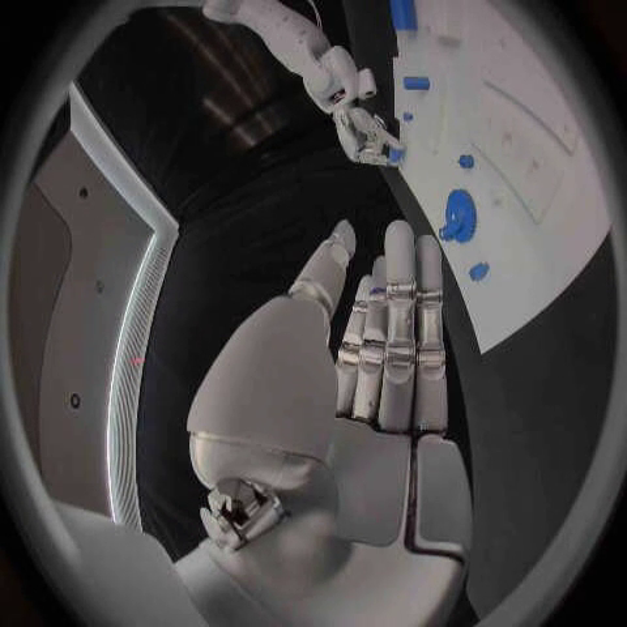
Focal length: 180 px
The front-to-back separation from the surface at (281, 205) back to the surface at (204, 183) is 226 millimetres.
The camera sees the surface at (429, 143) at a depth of 194 millimetres.
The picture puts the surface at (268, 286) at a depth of 741 millimetres.
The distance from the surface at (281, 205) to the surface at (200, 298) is 605 millimetres.
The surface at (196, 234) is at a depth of 1109 millimetres.
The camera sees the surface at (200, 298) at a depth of 858 millimetres.
